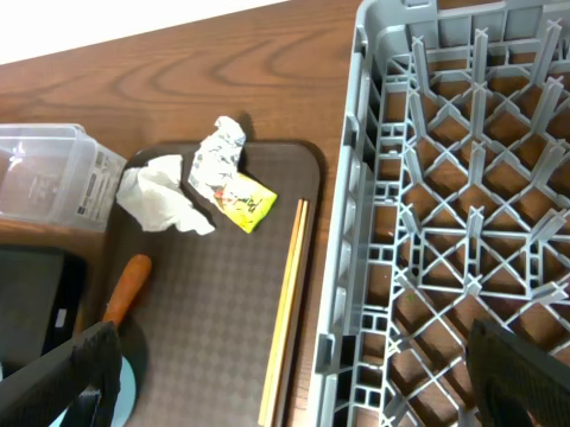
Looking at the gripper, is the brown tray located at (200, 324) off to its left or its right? Left.
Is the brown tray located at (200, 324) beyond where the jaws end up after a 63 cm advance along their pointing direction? Nope.
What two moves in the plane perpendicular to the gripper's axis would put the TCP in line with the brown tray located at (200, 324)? Left: 11.6 cm, down: 23.6 cm.
